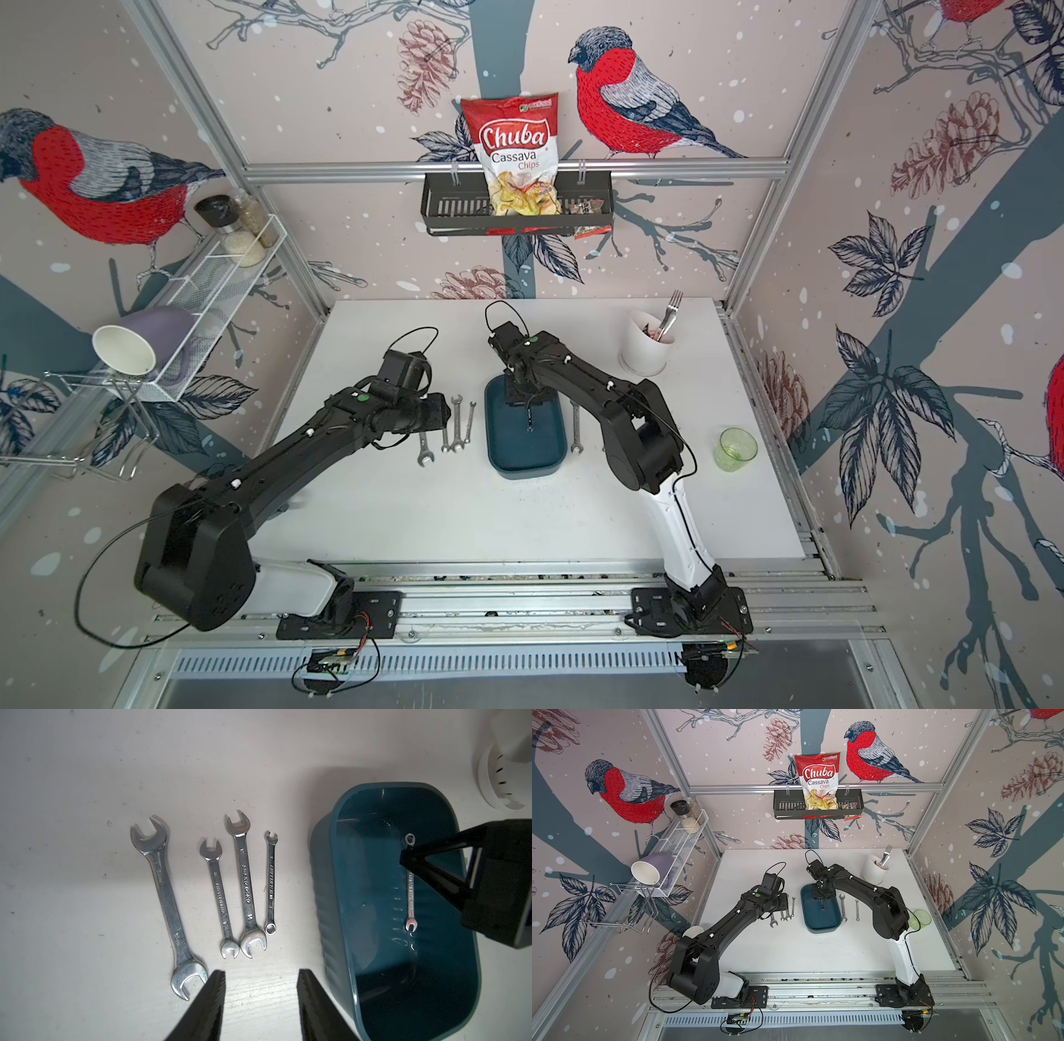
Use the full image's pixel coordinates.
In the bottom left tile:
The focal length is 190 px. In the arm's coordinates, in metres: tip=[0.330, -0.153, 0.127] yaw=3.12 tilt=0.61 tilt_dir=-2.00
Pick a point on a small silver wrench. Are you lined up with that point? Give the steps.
Small silver wrench: pixel (410, 893)
Spot straight below the gripper: (235, 930)
Gap right in the image ≈ 0.235 m
Gap up in the image ≈ 0.036 m
Image right, in the arm's axes = (cos(yaw), sin(yaw)) = (cos(3.12), sin(3.12)) = (-1.000, 0.022)
Image up, in the arm's axes = (-sin(yaw), cos(yaw)) = (-0.022, -1.000)
Move = gap right × image right + gap up × image up = 0.235 × (-1.000, 0.022) + 0.036 × (-0.022, -1.000) = (-0.236, -0.031) m
Target = tip + move = (0.330, -0.153) + (-0.236, -0.031) = (0.094, -0.184) m
Length of the move = √((-0.236)² + (-0.031)²) = 0.238 m
Lined up (within 0.02 m)? 0.238 ≥ 0.02, so no
